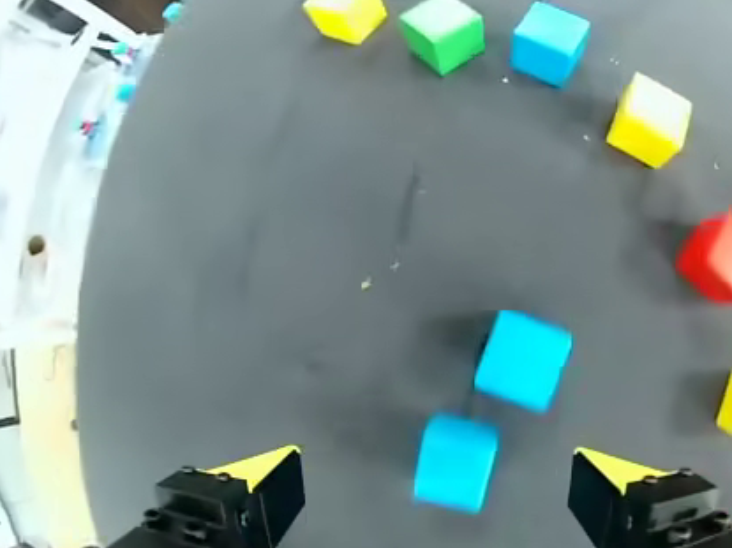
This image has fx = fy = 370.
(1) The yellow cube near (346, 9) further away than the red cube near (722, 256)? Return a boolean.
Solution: True
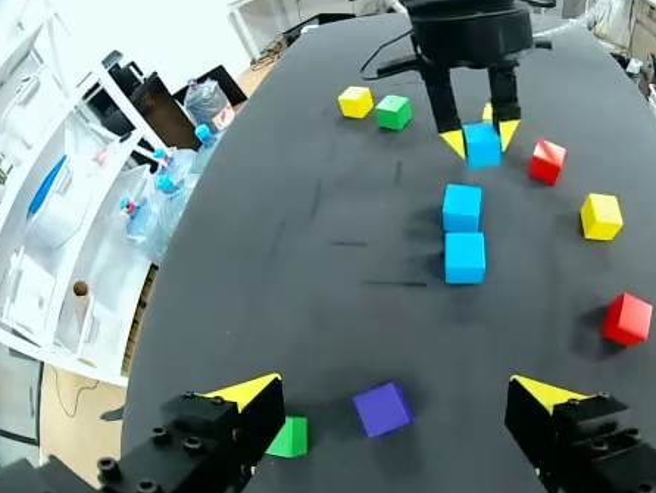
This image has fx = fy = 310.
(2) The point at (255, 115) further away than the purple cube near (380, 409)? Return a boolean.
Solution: True
